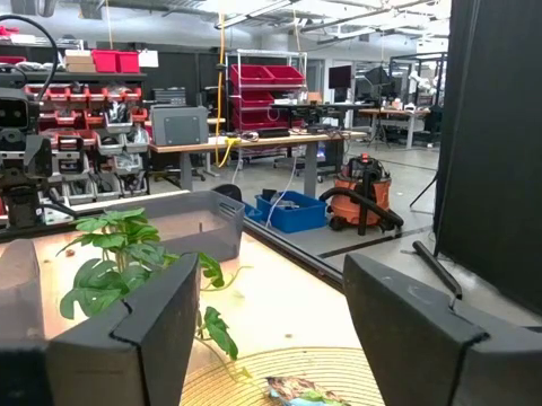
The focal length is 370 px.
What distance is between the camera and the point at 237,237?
1.848 feet

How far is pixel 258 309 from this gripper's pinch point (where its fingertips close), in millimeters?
345

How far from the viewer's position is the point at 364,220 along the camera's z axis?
2.808m

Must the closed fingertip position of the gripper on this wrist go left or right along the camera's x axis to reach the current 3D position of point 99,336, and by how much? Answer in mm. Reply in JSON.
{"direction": "left", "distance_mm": 28}

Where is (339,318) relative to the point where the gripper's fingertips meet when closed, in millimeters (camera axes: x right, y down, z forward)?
(76, 113, 315)

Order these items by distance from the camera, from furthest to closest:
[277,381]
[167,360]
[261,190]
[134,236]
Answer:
1. [261,190]
2. [134,236]
3. [277,381]
4. [167,360]

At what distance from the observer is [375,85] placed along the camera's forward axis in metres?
5.231

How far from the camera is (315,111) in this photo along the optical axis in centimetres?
377.3

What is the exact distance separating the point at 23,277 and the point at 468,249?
2401 millimetres

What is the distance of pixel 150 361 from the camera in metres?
0.061

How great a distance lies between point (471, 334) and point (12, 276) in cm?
50.9

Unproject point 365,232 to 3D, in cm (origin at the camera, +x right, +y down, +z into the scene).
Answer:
(70.2, 22.7, 283.9)

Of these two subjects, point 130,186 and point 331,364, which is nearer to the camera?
point 331,364

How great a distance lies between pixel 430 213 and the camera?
330.1 cm

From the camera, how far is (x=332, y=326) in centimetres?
41.0

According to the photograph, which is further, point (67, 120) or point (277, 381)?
point (67, 120)

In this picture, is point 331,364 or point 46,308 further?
point 46,308

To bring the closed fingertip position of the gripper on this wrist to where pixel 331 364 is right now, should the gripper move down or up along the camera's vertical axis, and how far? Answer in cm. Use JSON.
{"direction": "down", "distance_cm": 13.4}

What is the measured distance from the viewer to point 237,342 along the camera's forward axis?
378mm

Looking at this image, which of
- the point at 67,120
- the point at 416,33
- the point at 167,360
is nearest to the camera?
the point at 167,360

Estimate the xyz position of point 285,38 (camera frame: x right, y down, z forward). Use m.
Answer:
(0.182, -2.274, 5.104)

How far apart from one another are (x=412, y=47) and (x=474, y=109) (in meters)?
3.897

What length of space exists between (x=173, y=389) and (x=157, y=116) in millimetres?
2266

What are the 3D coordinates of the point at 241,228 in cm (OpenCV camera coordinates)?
(-4.8, 4.0, 56.9)

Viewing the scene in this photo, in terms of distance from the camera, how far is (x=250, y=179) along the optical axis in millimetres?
3881

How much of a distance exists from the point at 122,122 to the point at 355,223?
5.971 feet

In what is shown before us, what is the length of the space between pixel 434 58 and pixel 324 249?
4.136 m
